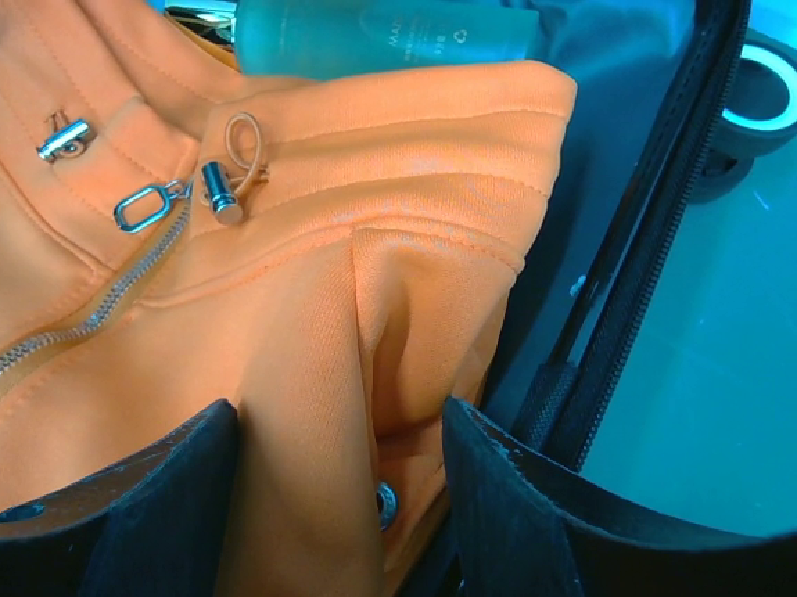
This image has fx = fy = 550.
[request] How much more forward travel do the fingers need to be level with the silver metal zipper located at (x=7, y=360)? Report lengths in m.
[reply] 0.028 m
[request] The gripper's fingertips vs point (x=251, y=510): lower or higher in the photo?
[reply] Higher
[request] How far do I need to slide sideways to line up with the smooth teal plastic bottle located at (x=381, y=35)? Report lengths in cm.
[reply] 1.6 cm right
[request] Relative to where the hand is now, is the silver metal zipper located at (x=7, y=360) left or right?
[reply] Left
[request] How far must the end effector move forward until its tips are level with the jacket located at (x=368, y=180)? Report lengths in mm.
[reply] 51 mm
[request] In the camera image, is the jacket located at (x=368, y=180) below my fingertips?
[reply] No
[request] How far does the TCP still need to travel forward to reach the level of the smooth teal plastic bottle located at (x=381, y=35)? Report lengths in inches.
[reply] 6.0 in
